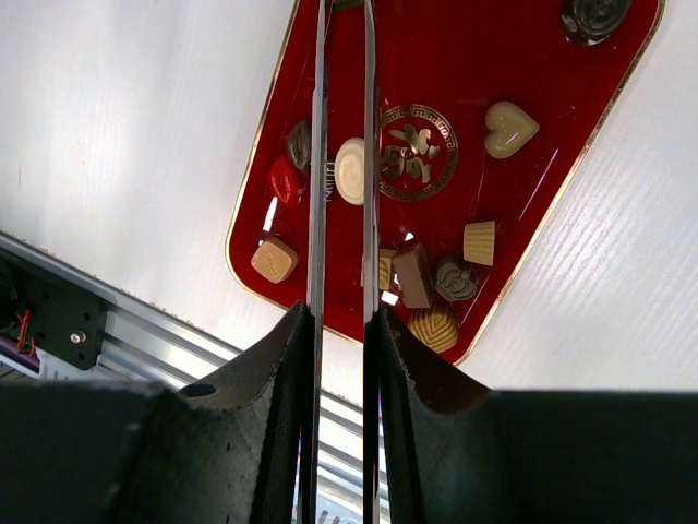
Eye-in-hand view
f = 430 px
**is the robot's hand on the left or right of the tan square in this shot?
A: left
B: right**
B: right

**Name the horizontal side of the tray near <458, 66>, as seen in the picture, where the gripper is.
A: right
B: left**
B: left

**In the direction the gripper is pointing, would moving 20 centimetres leave the fingertips short of the whitish heart?
A: No
B: Yes**
A: No

**For horizontal alignment with the stationary gripper, must the whitish heart be moved to the left?
A: No
B: Yes**
B: Yes

